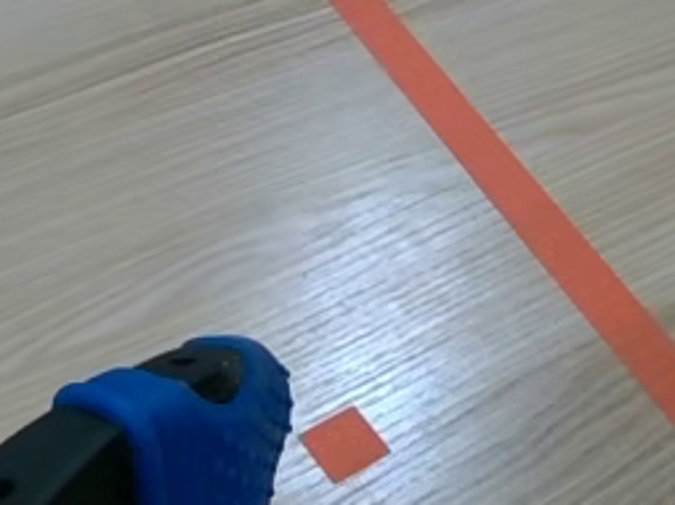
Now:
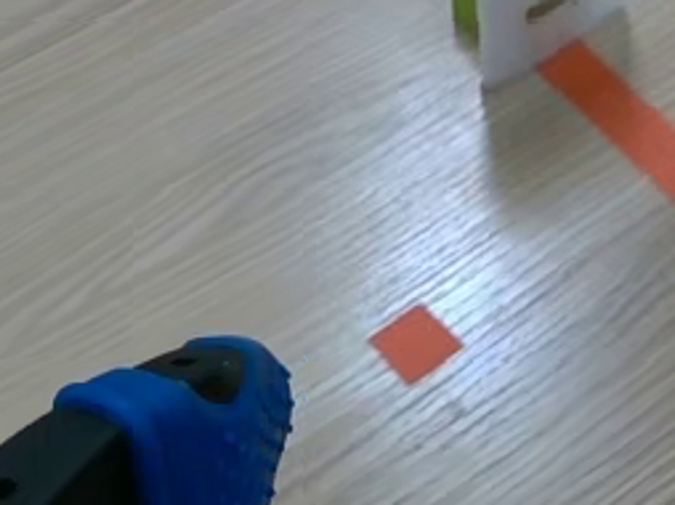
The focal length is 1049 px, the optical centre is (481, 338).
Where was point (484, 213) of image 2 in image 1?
[423, 327]
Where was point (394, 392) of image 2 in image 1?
[319, 488]
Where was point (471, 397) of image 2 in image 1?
[394, 501]
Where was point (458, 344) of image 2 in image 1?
[386, 449]
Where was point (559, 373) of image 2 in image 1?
[480, 487]
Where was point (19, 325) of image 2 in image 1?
out of view
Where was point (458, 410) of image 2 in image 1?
out of view
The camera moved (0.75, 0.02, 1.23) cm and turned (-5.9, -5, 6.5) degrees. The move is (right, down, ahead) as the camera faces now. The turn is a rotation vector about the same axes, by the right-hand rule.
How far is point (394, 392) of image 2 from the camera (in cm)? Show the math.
In image 1: (319, 488)
Lens distortion: small
Without the rotation = (319, 488) rotated by (5.9, 5, -6.5) degrees = (424, 390)
Disparity in x = 424 - 394 = 30 px
Pixels from centre = 424 - 481 = -57 px
Depth = (focal length * move right - pixels from centre * move ahead) / disparity = (1049 * 0.75 - (-57) * 1.23) / 30 = (786.75 - (-70.11)) / 30 = 856.86 / 30 = 28.6 cm
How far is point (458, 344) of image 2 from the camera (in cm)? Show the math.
In image 1: (386, 449)
Lens distortion: small
Without the rotation = (386, 449) rotated by (5.9, 5, -6.5) degrees = (485, 345)
Disparity in x = 485 - 458 = 27 px
Pixels from centre = 485 - 481 = 4 px
Depth = (focal length * move right - pixels from centre * move ahead) / disparity = (1049 * 0.75 - 4 * 1.23) / 27 = (786.75 - 4.92) / 27 = 781.83 / 27 = 29.0 cm
